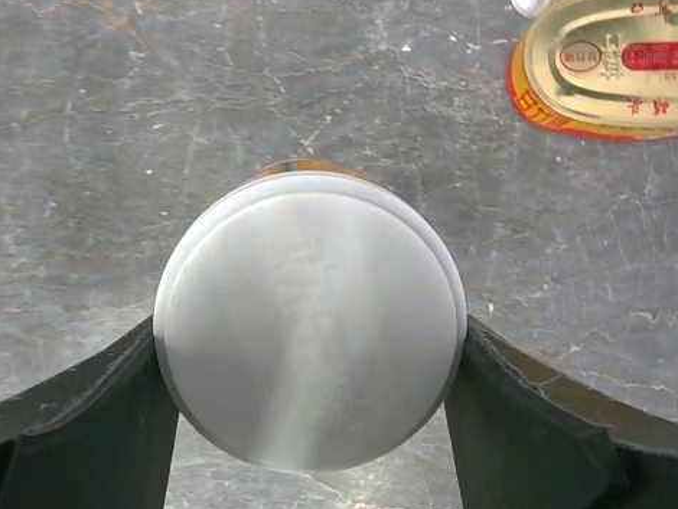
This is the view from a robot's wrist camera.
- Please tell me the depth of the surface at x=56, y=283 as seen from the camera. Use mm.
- about 340 millimetres
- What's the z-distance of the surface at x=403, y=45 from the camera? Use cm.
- about 32.1 centimetres
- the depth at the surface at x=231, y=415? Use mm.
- about 118 millimetres
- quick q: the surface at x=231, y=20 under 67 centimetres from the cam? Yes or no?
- yes
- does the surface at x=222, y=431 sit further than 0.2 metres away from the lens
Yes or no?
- no
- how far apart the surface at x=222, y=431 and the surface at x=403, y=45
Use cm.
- about 26.3 centimetres
